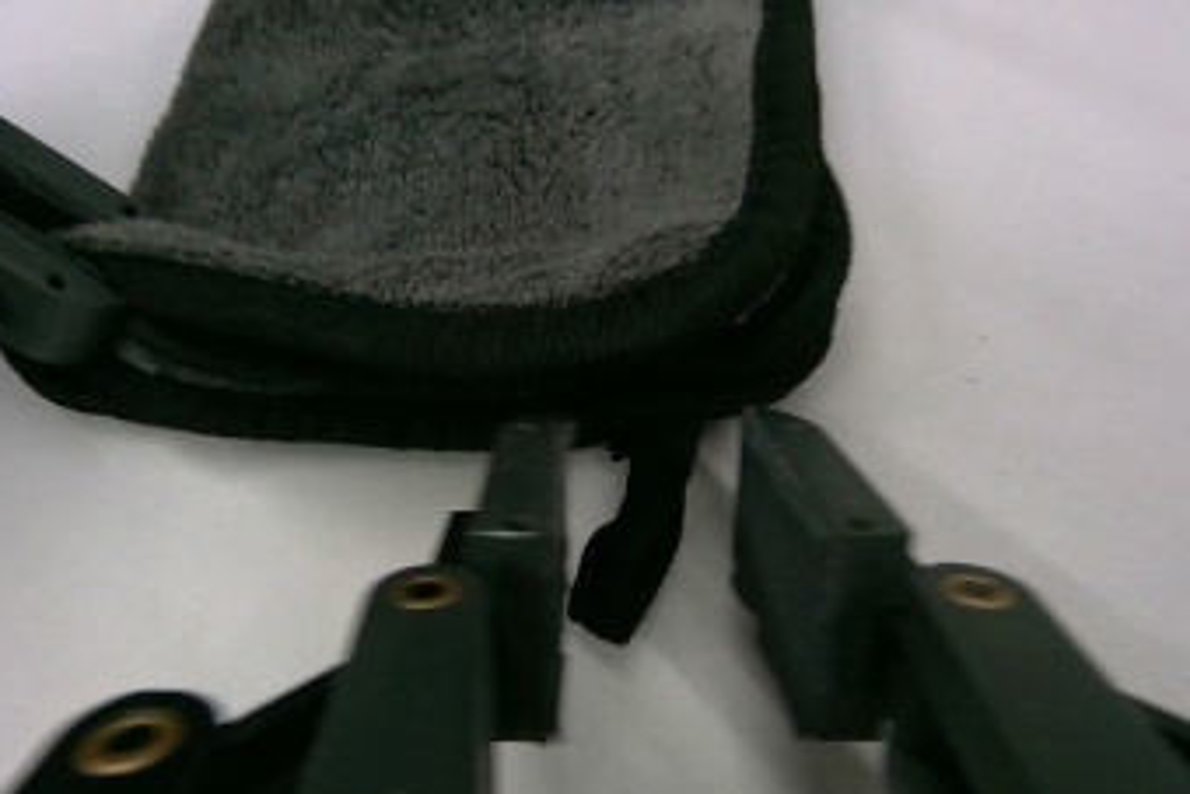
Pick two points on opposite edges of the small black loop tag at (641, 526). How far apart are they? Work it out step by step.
True span: about 3.3 cm
Endpoints: (595, 632), (686, 424)
Span in pixels = sqrt((686 - 595)^2 + (632 - 424)^2) = 227 px
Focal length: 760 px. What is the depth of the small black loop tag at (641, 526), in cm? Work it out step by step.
Depth = focal length * true span / span in pixels = 760 * 3.3 / 227 = 11.0 cm
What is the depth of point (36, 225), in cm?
14.6
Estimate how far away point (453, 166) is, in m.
0.140
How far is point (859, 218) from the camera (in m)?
0.147
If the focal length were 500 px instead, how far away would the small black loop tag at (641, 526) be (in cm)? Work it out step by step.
Depth = focal length * true span / span in pixels = 500 * 3.3 / 227 = 7.3 cm
